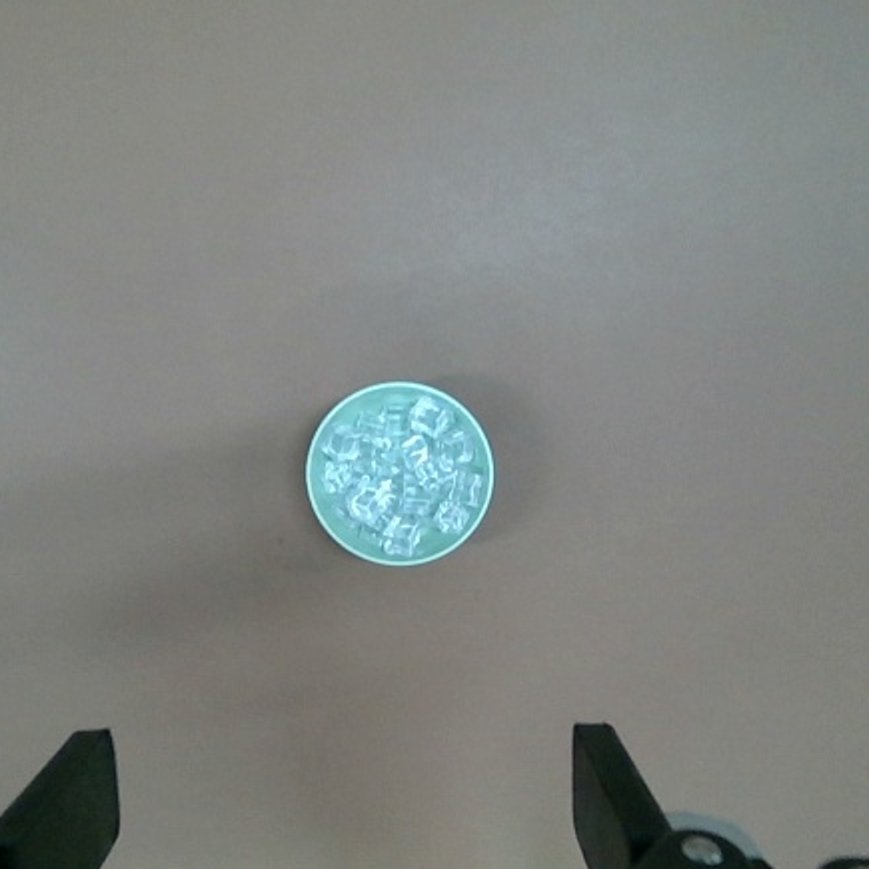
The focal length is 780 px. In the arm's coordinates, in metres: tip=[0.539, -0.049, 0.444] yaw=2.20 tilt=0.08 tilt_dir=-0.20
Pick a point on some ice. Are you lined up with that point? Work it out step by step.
Ice: at (396, 474)
Where the gripper would land: (407, 446)
Offset right in the image ≈ -0.008 m
Offset up in the image ≈ -0.021 m
Image right, in the arm's axes = (cos(yaw), sin(yaw)) = (cos(2.20), sin(2.20)) = (-0.589, 0.808)
Image up, in the arm's axes = (-sin(yaw), cos(yaw)) = (-0.808, -0.589)
Move = offset right × image right + offset up × image up = -0.008 × (-0.589, 0.808) + (-0.021) × (-0.808, -0.589) = (0.022, 0.006) m
Goal = tip + move = (0.539, -0.049) + (0.022, 0.006) = (0.561, -0.043) m
Distance to move = √(0.022² + 0.006²) = 0.023 m
Lined up (within 0.02 m)? 0.023 ≥ 0.02, so no
